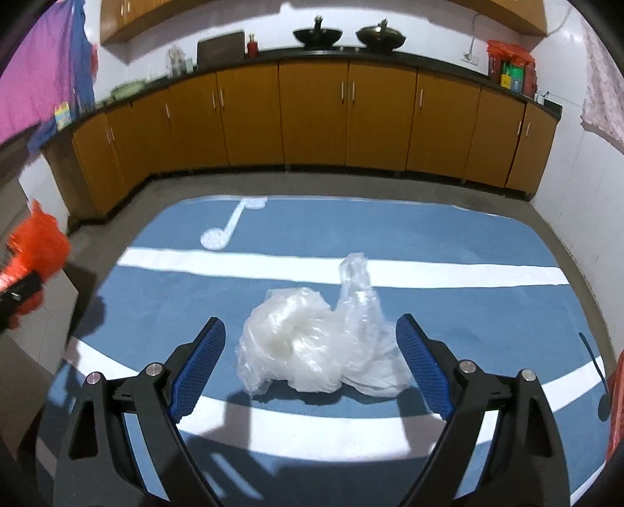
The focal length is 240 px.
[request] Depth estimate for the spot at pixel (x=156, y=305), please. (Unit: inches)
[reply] about 7.0 inches
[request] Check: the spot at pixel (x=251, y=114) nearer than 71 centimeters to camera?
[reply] no
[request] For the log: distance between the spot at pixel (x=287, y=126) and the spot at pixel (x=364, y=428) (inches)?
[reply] about 57.2 inches
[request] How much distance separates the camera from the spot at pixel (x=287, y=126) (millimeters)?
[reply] about 1275 millimeters
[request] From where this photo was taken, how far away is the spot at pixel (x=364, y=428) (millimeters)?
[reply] about 111 millimeters
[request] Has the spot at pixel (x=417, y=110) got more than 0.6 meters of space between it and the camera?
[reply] yes
